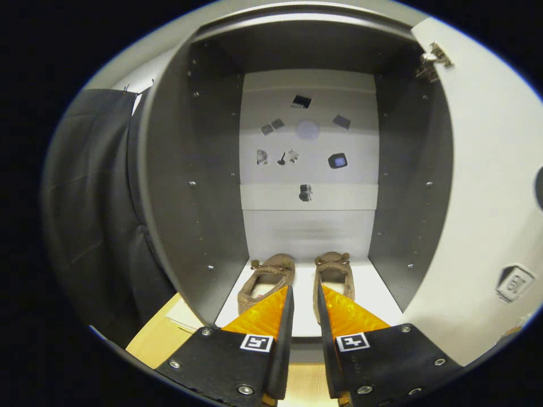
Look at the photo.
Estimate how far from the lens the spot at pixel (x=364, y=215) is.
Depth: 16.7 inches.

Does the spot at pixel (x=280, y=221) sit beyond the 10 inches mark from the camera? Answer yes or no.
yes

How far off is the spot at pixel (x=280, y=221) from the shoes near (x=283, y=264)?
My estimate is 5.5 inches.

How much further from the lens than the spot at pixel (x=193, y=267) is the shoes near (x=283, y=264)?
The shoes near (x=283, y=264) is farther by 4.6 inches.

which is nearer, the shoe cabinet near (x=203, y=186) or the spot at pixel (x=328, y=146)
I'd say the shoe cabinet near (x=203, y=186).

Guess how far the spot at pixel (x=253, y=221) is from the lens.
19.2 inches.

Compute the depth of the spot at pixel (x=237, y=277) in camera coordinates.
Somewhere near 16.3 inches.

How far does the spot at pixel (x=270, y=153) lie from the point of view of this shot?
Close to 17.5 inches.

